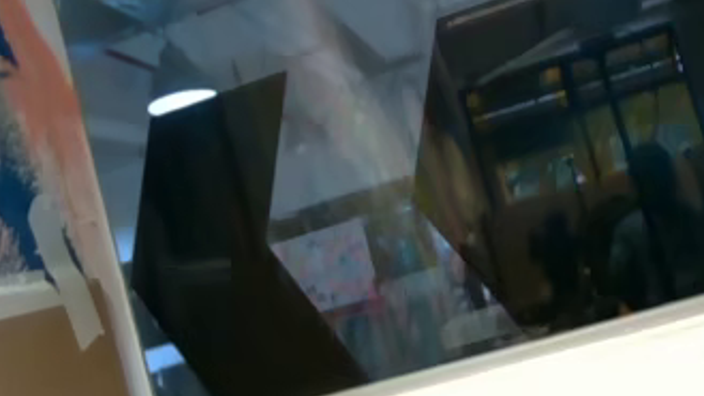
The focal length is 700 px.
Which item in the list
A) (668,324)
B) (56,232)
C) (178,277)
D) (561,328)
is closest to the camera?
(668,324)

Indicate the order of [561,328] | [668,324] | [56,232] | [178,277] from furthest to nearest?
[178,277] > [56,232] > [561,328] > [668,324]

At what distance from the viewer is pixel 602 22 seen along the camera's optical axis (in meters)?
0.803

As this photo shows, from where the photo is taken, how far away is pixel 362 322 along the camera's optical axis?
2.883ft

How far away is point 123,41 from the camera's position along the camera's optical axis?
0.965 m

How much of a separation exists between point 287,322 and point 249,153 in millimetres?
222

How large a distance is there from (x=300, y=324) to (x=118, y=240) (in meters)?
0.271

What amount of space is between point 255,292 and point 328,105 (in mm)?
256

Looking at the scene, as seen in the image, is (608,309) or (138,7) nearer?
(608,309)

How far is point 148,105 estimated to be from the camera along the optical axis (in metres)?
0.954

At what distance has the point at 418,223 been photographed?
2.824 feet

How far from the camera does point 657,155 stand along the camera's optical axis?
2.577 feet

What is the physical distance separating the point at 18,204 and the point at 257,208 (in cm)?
26.7

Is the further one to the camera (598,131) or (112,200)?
(112,200)

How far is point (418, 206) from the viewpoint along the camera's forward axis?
86.1 centimetres

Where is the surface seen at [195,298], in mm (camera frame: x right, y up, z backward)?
(-199, -131, -938)

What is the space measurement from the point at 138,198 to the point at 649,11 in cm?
68.9

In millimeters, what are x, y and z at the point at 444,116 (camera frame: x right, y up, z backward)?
(115, 100, -853)

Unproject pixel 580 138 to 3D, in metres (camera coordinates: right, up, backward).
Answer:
(0.276, 0.072, -0.810)

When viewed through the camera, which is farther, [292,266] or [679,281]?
[292,266]

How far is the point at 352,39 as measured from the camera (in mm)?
884

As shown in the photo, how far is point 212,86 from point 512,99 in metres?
0.387

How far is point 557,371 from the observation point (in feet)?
2.599
